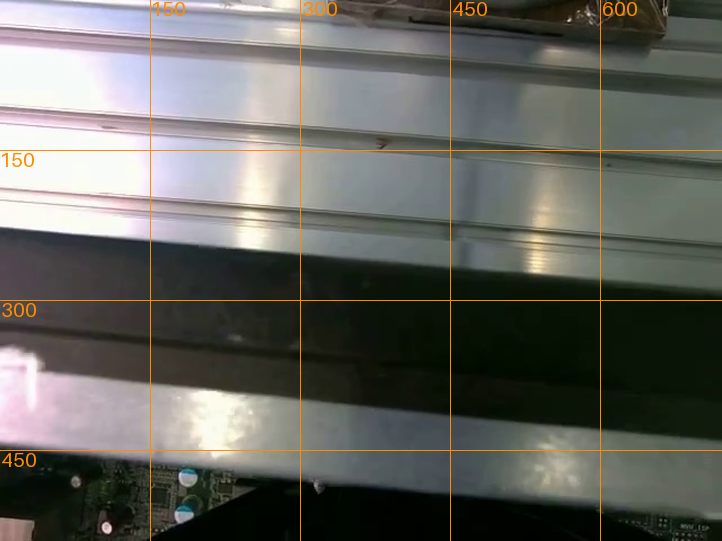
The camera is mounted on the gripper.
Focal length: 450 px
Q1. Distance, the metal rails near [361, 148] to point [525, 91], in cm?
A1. 8.5

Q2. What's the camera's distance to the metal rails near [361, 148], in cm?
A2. 22.1

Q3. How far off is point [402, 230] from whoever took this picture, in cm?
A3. 21.9

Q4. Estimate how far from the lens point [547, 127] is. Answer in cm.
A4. 21.7

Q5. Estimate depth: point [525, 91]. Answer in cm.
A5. 21.8

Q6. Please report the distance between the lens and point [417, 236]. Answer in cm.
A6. 21.9

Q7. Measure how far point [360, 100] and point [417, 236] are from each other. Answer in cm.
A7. 7.2

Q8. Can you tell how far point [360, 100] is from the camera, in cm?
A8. 21.9

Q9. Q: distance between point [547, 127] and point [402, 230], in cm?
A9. 8.8

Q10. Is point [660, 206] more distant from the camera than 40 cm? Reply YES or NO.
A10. NO

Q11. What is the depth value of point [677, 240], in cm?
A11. 21.2

